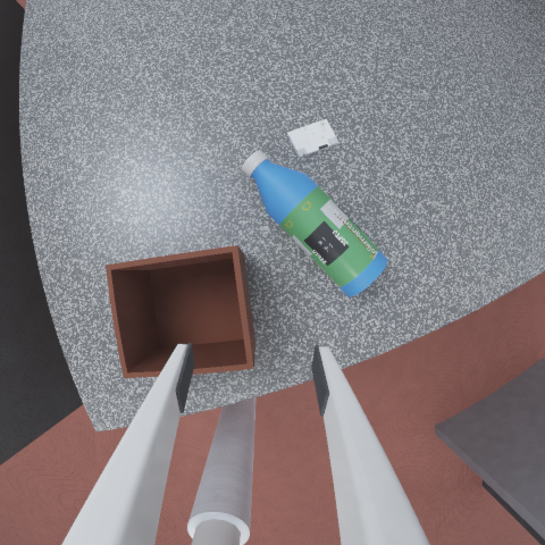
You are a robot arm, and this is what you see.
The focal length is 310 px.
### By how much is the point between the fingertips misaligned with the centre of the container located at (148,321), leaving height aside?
about 7 cm

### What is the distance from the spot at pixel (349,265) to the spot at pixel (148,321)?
about 22 cm

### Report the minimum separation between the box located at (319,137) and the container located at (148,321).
about 13 cm

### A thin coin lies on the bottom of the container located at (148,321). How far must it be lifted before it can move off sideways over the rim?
about 10 cm

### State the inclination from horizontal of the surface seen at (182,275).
about 0 deg

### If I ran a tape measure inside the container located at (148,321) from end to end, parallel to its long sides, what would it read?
about 11 cm

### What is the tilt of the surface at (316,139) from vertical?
about 90 deg

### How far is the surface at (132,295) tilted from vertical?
about 0 deg

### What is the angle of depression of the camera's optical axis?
about 88 deg

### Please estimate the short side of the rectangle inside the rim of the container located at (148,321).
about 9 cm

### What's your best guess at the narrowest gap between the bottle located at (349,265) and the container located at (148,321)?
about 5 cm

